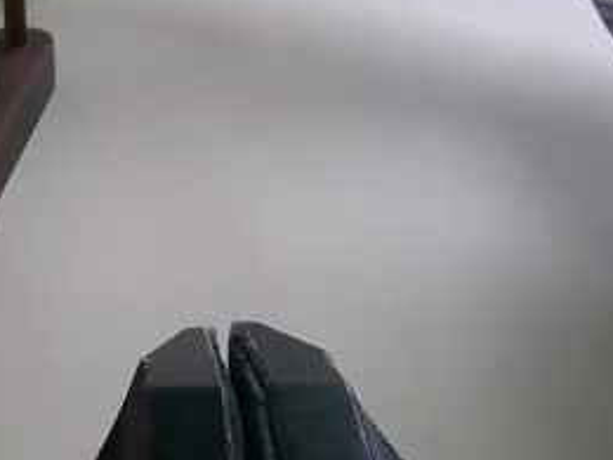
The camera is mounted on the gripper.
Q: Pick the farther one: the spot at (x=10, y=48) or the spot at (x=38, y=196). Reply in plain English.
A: My answer is the spot at (x=10, y=48).
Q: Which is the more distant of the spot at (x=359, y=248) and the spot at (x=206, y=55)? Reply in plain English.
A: The spot at (x=206, y=55), I'd say.
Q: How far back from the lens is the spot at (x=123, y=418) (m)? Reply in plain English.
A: 0.078 meters.
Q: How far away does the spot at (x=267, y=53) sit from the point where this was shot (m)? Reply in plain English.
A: Its depth is about 0.377 meters.
